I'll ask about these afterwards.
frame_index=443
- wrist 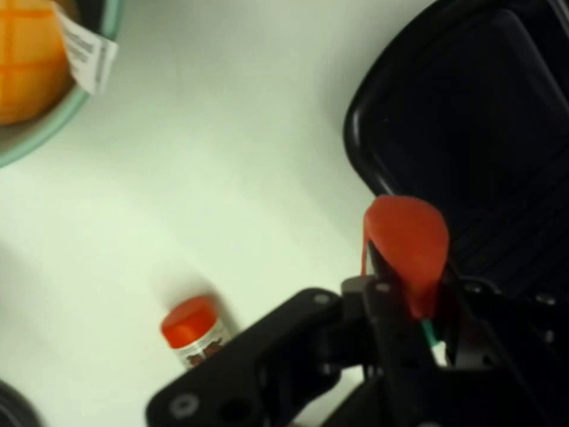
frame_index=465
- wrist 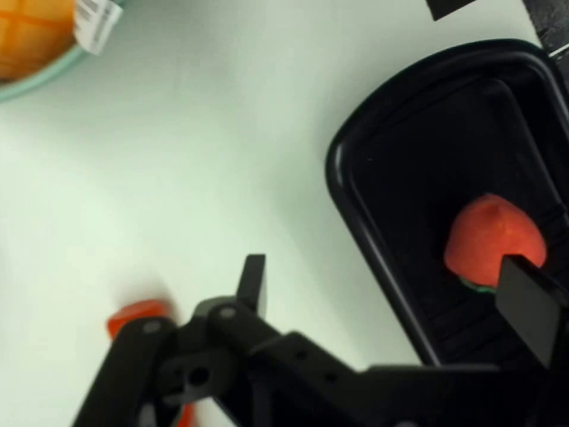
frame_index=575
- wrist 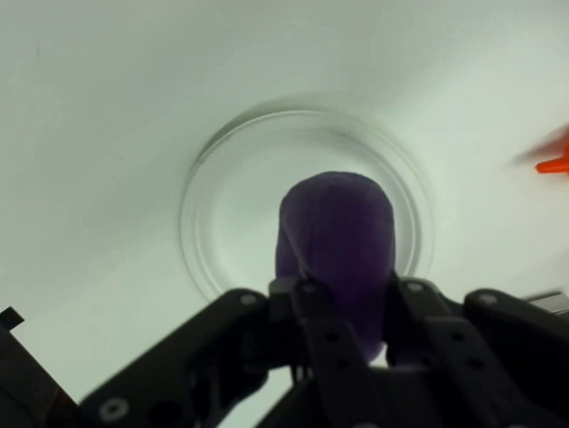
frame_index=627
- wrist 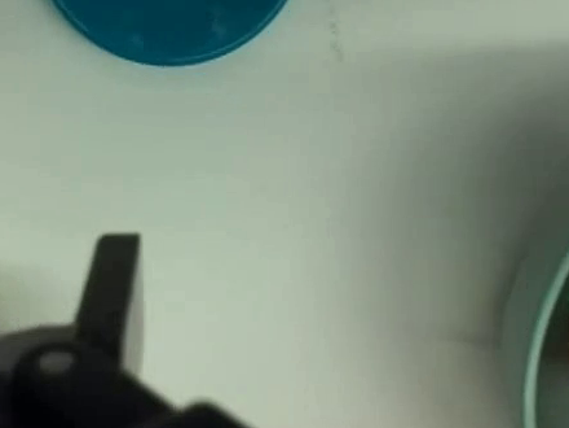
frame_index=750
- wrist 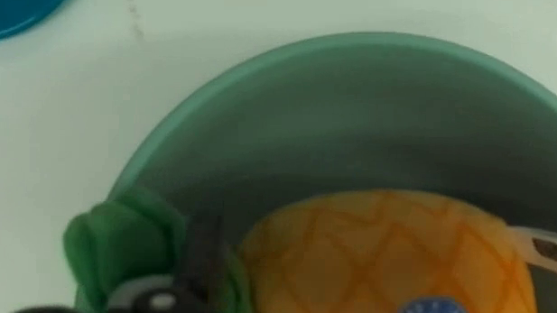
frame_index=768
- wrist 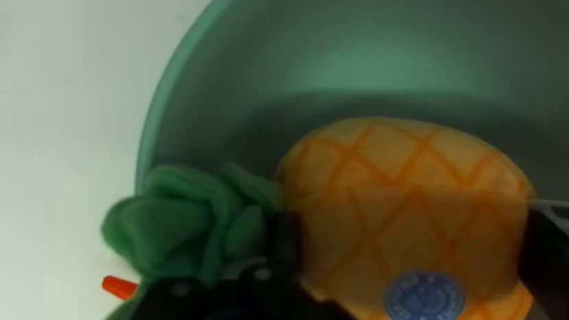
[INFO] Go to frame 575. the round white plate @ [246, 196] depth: 312 mm
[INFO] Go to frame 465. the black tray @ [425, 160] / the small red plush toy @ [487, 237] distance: 59 mm
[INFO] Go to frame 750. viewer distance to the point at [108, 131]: 266 mm
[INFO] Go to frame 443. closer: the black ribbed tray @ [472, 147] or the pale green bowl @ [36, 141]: the pale green bowl
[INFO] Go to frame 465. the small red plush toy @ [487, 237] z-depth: 249 mm
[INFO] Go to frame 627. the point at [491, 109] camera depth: 376 mm
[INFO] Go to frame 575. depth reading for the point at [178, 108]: 296 mm
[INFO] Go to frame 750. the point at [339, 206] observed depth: 196 mm
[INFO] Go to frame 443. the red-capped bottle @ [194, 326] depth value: 262 mm
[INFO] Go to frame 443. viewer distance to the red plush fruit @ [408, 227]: 149 mm
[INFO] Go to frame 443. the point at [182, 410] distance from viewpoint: 84 mm
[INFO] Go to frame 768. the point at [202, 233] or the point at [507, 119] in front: the point at [202, 233]
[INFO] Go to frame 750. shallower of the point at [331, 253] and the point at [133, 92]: the point at [331, 253]
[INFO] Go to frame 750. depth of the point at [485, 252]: 189 mm
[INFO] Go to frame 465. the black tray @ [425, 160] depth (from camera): 269 mm
